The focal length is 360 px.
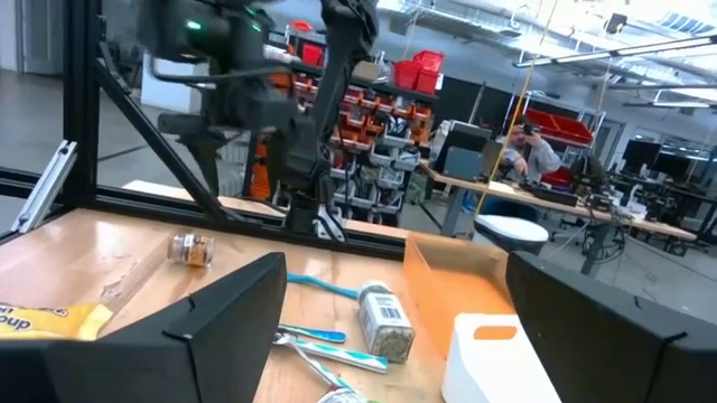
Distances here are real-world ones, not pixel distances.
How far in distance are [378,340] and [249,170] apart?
2.521 m

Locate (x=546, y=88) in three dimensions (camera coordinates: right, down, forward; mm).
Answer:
(2390, -1472, 4610)

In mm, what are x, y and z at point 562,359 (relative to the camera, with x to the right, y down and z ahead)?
(46, 35, 81)

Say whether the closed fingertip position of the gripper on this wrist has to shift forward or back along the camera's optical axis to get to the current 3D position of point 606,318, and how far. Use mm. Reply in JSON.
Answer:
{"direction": "back", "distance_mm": 41}

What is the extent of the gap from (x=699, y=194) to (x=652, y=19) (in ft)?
6.805

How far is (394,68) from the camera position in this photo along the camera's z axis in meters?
2.157

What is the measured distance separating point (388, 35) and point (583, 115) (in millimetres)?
2670

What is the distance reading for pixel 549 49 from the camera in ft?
14.594

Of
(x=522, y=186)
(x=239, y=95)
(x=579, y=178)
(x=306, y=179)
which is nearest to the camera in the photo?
(x=239, y=95)

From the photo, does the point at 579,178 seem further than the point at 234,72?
Yes

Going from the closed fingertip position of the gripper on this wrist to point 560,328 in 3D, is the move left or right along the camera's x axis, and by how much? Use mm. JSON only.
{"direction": "right", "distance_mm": 35}

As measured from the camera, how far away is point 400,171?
2245 millimetres

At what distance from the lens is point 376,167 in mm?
2224

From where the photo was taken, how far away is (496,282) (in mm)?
643

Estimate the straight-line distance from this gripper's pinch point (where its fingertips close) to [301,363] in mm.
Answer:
305

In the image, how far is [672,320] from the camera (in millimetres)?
63

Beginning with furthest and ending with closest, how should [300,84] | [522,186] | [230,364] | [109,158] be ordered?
1. [109,158]
2. [522,186]
3. [300,84]
4. [230,364]

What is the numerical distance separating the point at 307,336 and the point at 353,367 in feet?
0.213

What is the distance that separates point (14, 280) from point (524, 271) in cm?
51.2

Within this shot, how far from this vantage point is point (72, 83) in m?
0.523

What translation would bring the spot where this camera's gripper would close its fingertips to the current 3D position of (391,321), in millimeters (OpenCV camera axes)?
(24, 112, 289)

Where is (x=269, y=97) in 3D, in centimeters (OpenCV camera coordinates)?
(-9.9, -11.5, 39.2)

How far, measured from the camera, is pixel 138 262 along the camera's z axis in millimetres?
472

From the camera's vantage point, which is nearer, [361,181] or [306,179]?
[306,179]

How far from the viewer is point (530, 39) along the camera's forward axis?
439.6cm

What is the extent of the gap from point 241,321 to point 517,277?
0.073 m

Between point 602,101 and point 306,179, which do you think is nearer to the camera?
point 306,179
